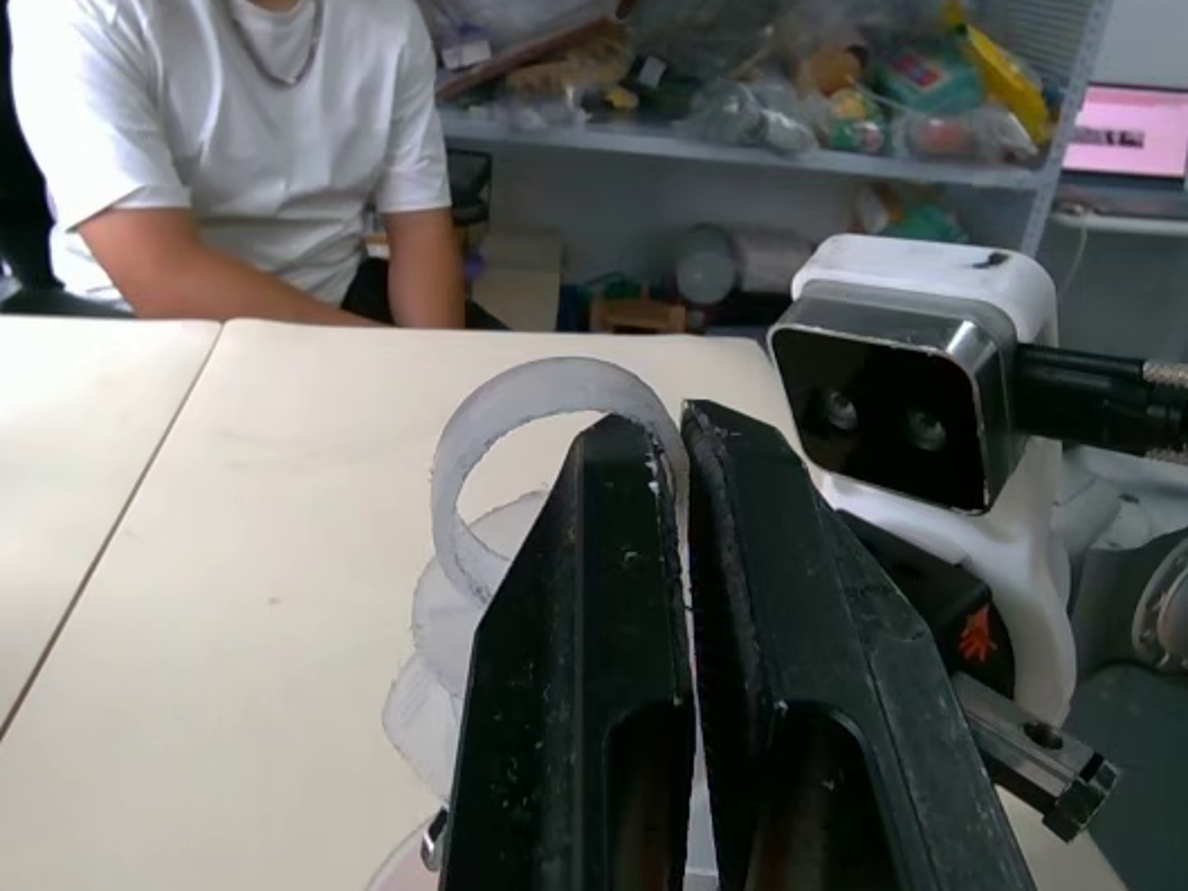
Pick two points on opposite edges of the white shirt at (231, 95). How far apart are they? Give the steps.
True span ~ 40.0 cm
Edges: (15, 105), (433, 87)
Apparent span = sqrt((433 - 15)**2 + (105 - 87)**2) = 418 px
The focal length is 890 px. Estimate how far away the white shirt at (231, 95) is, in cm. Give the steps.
Depth = focal length * true span / apparent span = 890 * 40.0 / 418 = 85.2 cm
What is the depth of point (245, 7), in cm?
84.7
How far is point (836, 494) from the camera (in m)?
0.193
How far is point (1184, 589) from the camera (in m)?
0.244
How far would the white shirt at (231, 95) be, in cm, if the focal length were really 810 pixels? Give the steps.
Depth = focal length * true span / apparent span = 810 * 40.0 / 418 = 77.5 cm
